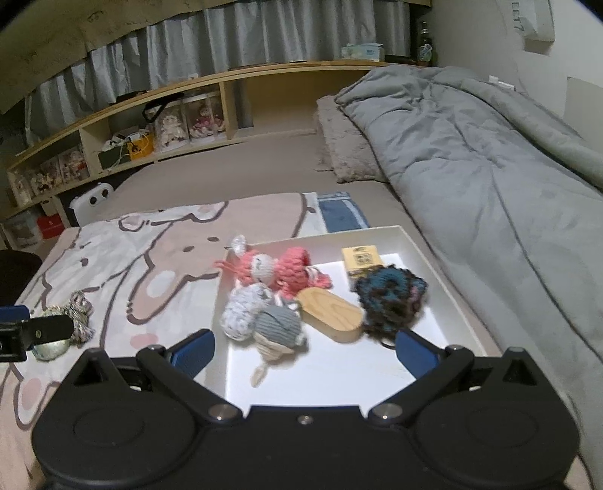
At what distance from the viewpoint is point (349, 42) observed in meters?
1.005

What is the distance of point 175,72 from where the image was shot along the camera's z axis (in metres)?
1.003

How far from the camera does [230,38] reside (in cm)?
95.2

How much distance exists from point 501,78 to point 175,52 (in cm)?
139.7

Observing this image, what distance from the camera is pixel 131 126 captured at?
106.8 centimetres

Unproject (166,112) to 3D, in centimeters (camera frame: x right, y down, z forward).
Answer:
(-59.6, -62.2, 94.7)

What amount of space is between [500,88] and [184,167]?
1036 mm

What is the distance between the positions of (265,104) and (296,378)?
1.232 m

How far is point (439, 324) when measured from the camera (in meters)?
0.305

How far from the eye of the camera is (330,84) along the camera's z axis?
1105mm

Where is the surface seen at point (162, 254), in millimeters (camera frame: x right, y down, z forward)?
(-269, -13, 470)

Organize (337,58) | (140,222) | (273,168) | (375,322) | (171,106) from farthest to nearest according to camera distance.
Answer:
(337,58) → (171,106) → (273,168) → (140,222) → (375,322)

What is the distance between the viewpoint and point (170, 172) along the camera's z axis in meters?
0.848

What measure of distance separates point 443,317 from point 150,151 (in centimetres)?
125.4

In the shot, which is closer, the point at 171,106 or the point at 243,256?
the point at 243,256

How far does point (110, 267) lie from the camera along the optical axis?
0.450m

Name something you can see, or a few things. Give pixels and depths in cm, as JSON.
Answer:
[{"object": "small yellow box", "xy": [362, 258], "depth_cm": 38.5}, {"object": "white tray", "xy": [440, 314], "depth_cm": 30.6}, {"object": "grey duvet", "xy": [490, 170], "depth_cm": 42.0}, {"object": "pink crochet toy", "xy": [278, 265], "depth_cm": 36.4}, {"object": "wooden shelf", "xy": [230, 111], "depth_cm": 97.2}, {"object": "pillow", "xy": [342, 150], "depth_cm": 71.3}]

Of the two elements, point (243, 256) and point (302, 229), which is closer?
point (243, 256)
